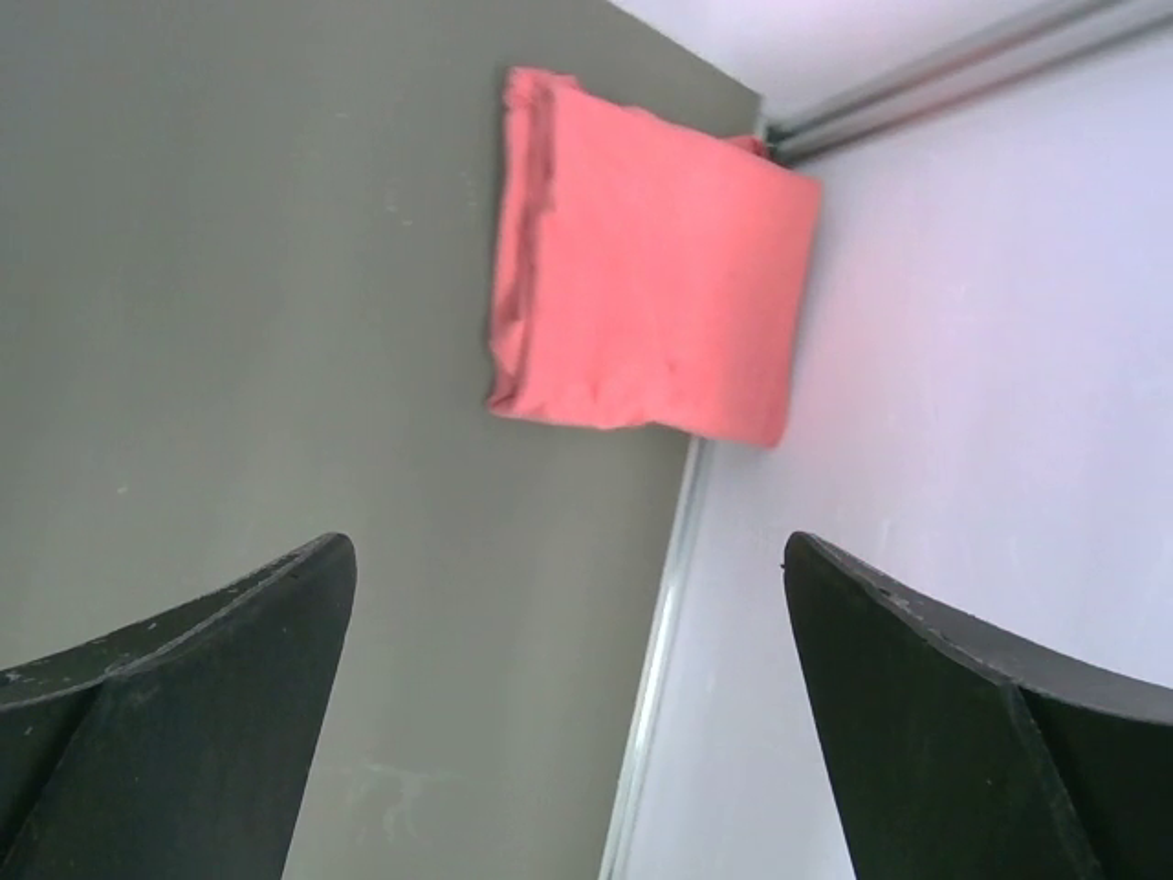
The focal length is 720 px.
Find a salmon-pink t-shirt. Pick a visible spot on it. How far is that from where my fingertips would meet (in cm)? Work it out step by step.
Where the fingertips would meet: pixel (568, 544), depth ~ 14.9 cm
Salmon-pink t-shirt: pixel (642, 303), depth ~ 46.3 cm
Forward = object depth - fingertip depth = 46.3 - 14.9 = 31.4 cm
Right of the fingertips ~ 4.0 cm
Down from the fingertips ~ -11.2 cm
Straight-line distance = sqrt(forward**2 + right**2 + down**2) = sqrt(31.4**2 + 4.0**2 + (-11.2)**2) = 33.6 cm
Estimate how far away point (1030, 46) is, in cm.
41.6
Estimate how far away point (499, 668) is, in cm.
47.4
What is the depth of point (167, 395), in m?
0.369
